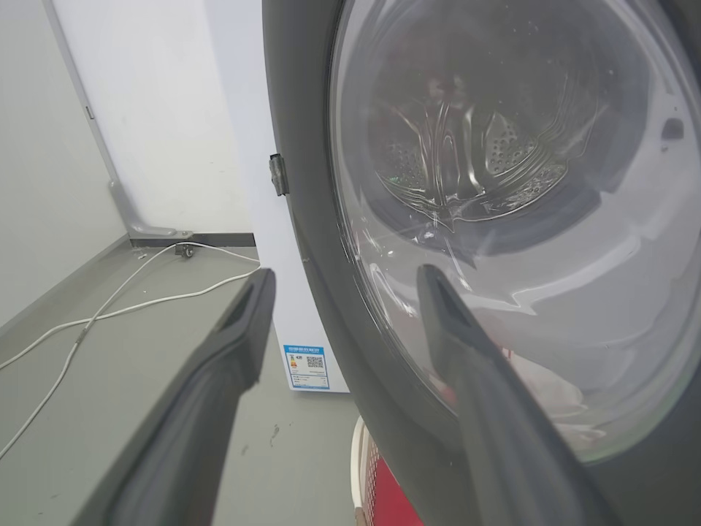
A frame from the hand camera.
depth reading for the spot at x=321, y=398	68.8 cm
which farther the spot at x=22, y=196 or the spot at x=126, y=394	The spot at x=22, y=196
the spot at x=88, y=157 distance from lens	104.7 cm
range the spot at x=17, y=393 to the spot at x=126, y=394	25.3 cm
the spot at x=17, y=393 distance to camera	76.4 cm
